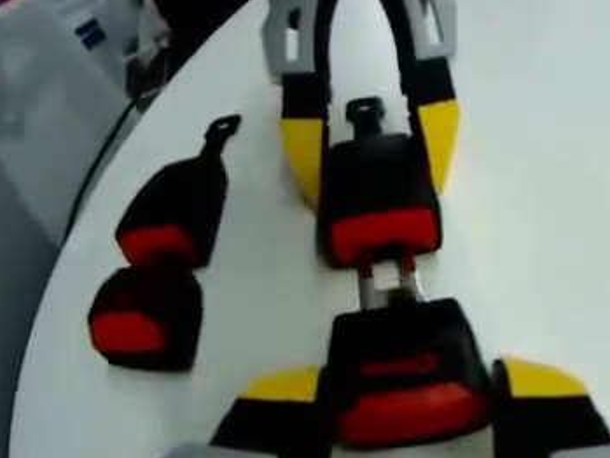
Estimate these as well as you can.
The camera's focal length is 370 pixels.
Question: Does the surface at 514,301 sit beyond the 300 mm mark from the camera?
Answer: no

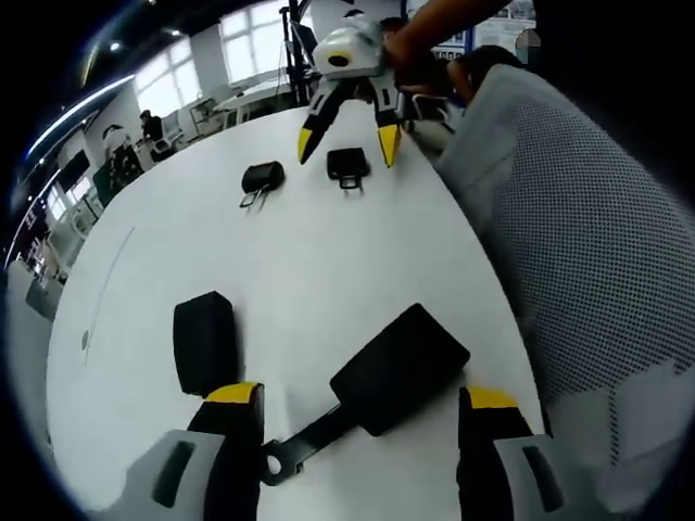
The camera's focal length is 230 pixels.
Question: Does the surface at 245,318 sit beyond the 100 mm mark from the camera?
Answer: yes

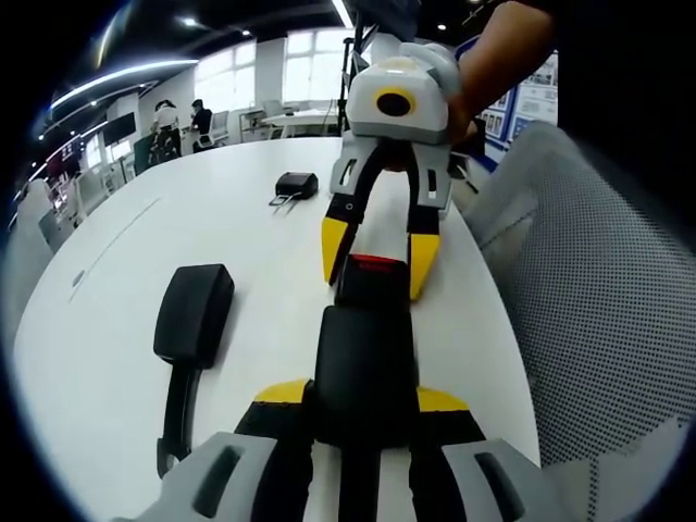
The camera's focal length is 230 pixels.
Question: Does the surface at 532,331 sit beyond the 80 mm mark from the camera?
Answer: yes

